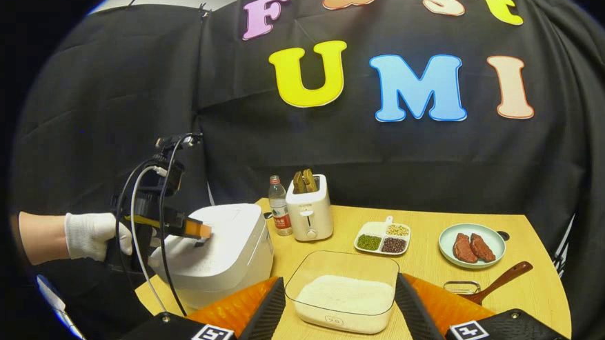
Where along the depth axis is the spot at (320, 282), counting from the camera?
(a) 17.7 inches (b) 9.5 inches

a

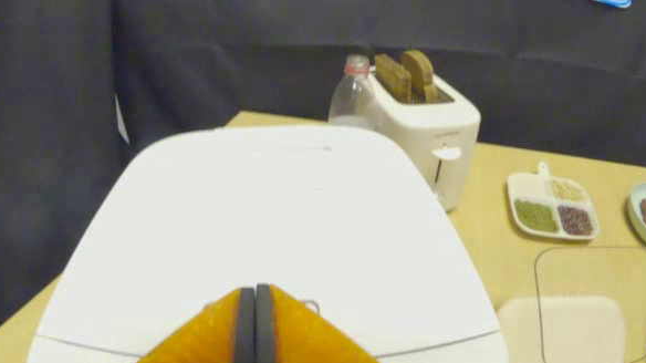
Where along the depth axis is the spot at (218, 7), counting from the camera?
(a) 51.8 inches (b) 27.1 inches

b

